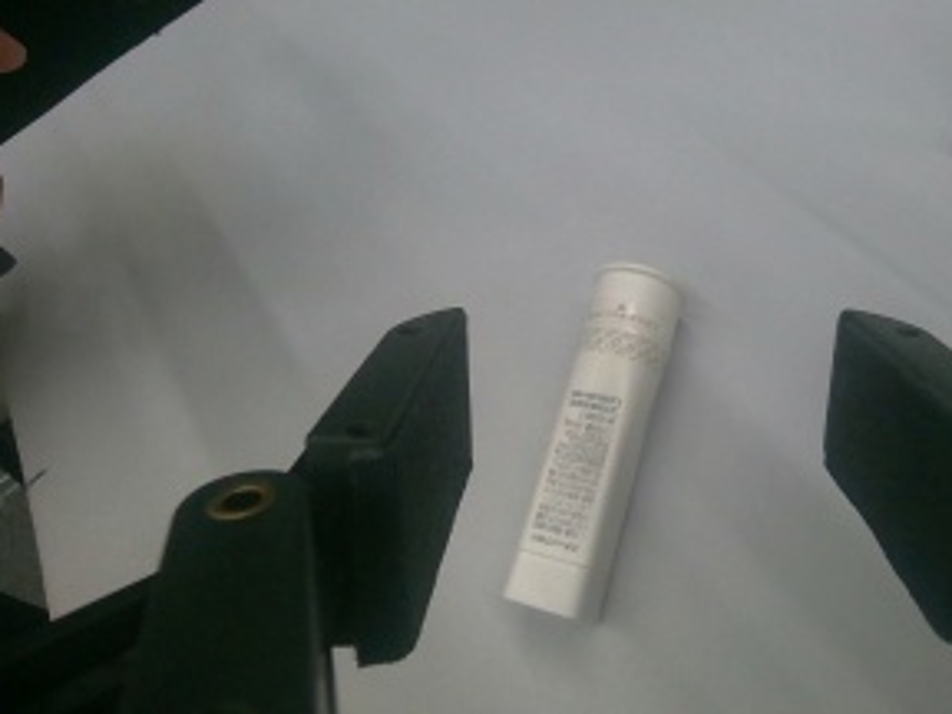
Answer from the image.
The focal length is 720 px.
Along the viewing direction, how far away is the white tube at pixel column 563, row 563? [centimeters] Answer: It's roughly 16.5 cm from the lens.
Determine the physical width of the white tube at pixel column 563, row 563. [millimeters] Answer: I'd put it at 21 mm.
